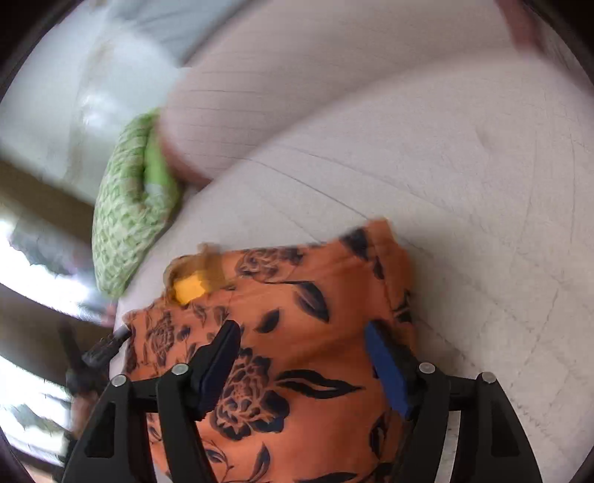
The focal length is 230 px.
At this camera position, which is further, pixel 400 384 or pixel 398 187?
pixel 398 187

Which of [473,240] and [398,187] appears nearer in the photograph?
[473,240]

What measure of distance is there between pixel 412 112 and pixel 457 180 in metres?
0.100

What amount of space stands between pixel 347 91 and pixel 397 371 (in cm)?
31.6

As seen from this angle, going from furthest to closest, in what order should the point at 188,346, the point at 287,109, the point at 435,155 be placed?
the point at 287,109 → the point at 188,346 → the point at 435,155

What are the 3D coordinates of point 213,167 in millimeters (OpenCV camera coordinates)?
(-166, -176, 390)

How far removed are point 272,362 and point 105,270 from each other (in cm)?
63.1

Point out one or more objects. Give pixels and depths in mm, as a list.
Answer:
- yellow label [189,288]: 242 mm
- sofa seat [464,186]: 116 mm

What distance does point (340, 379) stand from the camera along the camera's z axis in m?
0.105

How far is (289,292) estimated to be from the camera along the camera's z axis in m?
0.144

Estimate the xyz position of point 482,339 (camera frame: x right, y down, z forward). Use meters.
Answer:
(0.094, 0.041, 0.085)

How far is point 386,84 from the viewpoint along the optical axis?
0.217m

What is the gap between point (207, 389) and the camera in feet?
0.228

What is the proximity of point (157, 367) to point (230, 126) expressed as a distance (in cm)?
36.9

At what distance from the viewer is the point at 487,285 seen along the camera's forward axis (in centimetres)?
9.2

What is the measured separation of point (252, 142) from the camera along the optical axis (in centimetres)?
33.4

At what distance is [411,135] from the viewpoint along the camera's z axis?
15.7cm

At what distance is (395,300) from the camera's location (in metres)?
0.107
